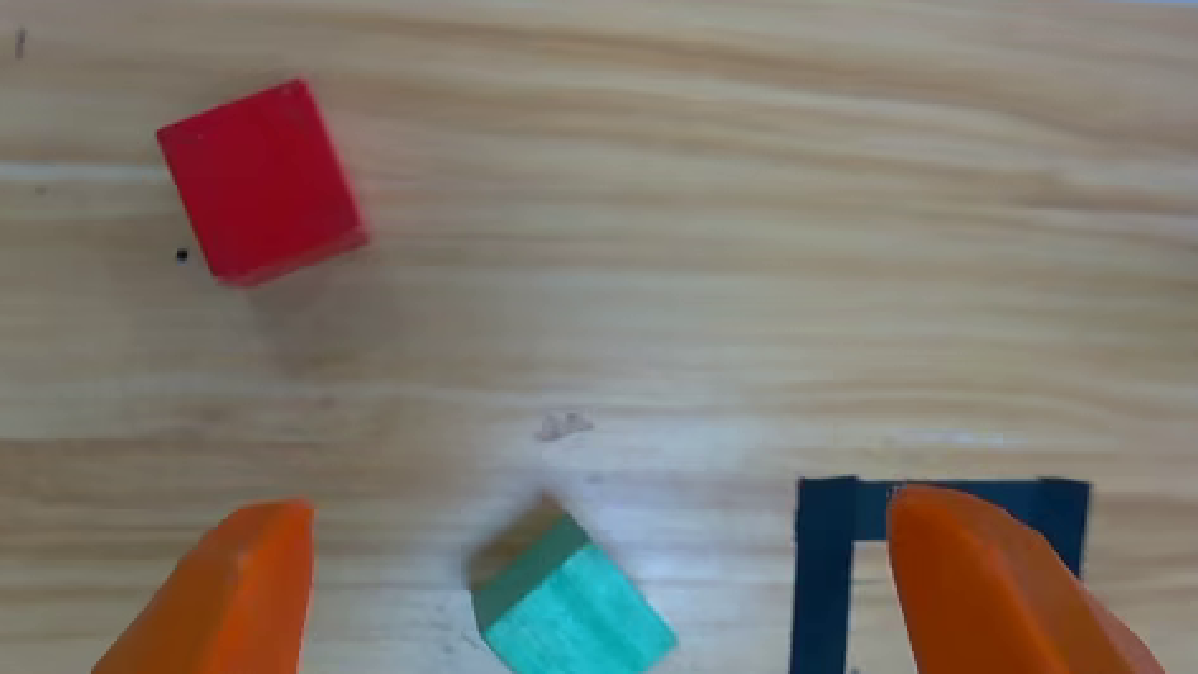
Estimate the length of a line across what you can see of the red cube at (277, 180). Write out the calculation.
True size ≈ 4.0 cm
Edge pixels: (189, 215), (338, 157)
Apparent size = √((338 − 189)² + (215 − 157)²) = 160 px
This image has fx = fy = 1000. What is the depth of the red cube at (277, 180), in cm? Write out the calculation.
Depth = focal length × true size ÷ apparent size = 1000 × 4.0 ÷ 160 = 25.0 cm
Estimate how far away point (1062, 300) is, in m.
0.32
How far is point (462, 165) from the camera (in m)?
0.29
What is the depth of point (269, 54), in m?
0.28
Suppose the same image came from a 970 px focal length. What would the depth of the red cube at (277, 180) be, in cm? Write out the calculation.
Depth = focal length × true size ÷ apparent size = 970 × 4.0 ÷ 160 = 24.2 cm
